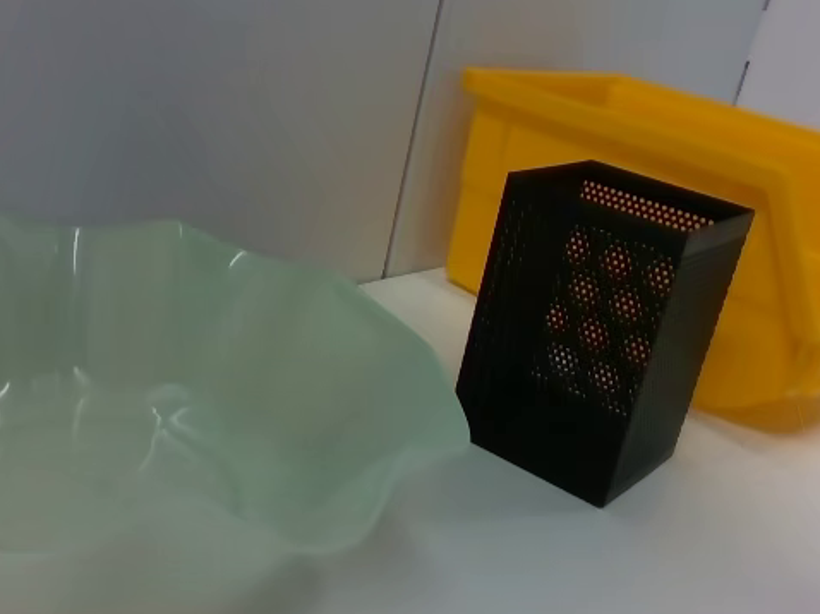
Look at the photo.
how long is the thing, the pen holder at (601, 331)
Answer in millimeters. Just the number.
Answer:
132
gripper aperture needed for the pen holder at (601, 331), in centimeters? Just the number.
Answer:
9.3
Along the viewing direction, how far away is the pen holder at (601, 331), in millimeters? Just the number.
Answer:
380
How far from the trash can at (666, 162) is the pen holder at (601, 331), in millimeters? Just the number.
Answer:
133
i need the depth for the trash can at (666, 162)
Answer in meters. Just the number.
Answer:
0.477
